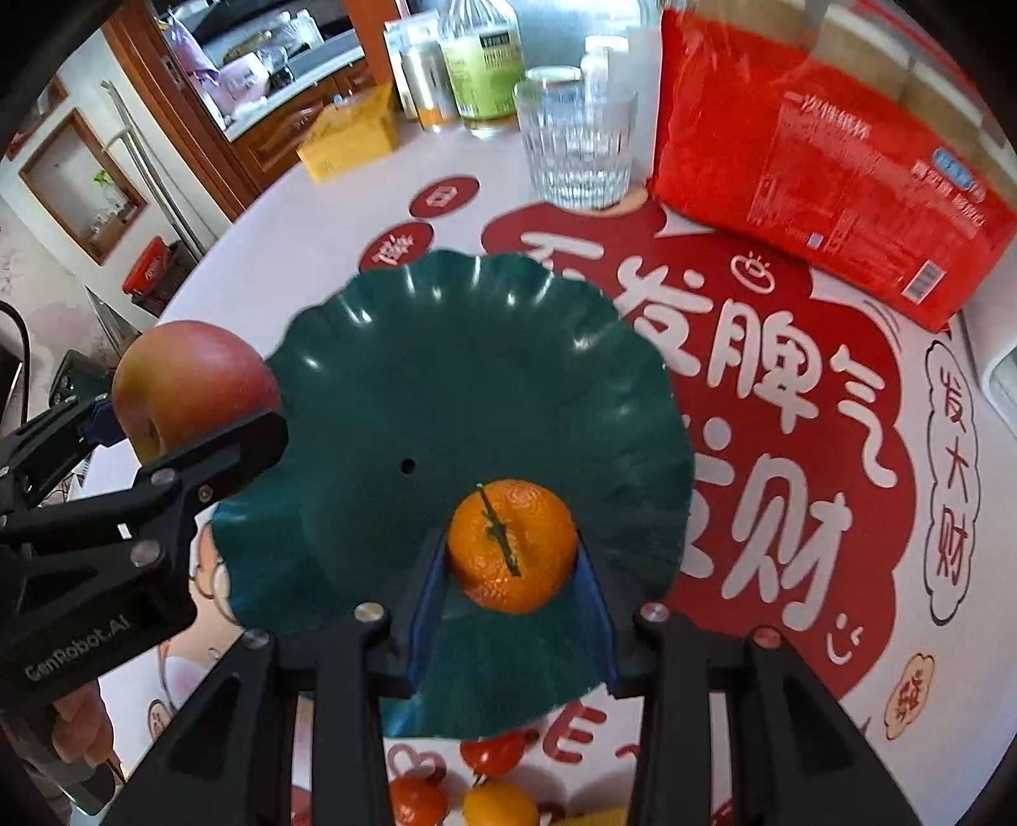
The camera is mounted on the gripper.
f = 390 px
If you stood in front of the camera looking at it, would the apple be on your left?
No

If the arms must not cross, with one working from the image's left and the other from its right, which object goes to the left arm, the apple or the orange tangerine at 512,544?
The apple

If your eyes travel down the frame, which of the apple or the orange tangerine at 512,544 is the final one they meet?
The orange tangerine

